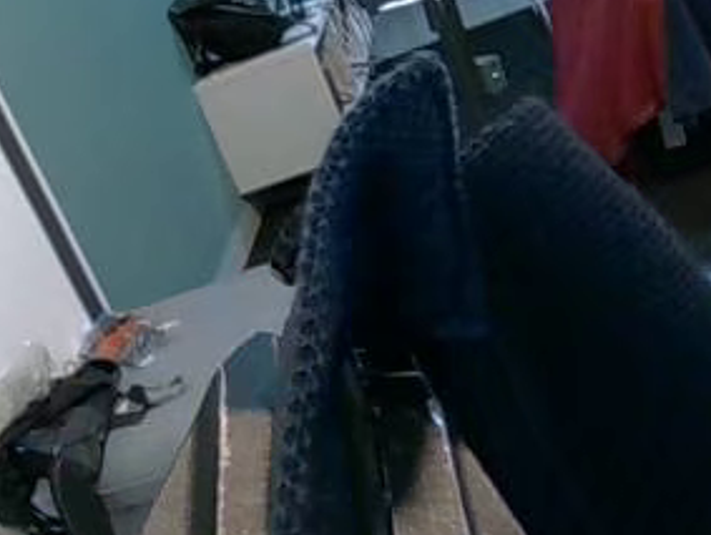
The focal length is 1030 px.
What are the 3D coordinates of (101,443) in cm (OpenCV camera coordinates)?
(-31.3, 21.6, 123.3)

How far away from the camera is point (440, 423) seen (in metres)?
0.081

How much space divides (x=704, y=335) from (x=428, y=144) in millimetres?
32

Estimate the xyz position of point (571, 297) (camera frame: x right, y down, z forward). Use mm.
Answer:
(20, 3, 100)

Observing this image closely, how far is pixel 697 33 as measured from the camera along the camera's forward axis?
1061 mm

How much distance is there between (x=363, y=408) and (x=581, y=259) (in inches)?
1.16

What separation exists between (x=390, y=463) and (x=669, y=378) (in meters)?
0.033

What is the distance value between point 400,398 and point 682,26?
3.493ft

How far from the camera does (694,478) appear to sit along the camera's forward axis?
9.9 cm

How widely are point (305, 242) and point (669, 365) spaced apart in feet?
0.122

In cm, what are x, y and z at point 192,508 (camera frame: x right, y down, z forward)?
(-1.2, 1.8, 7.6)

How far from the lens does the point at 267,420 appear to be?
83 mm

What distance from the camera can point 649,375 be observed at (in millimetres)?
99

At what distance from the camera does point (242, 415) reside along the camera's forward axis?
0.279ft

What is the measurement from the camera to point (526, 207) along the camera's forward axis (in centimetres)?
9.9

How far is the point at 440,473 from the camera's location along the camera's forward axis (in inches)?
3.05

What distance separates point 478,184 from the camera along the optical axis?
0.099m

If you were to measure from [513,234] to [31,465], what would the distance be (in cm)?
122.3
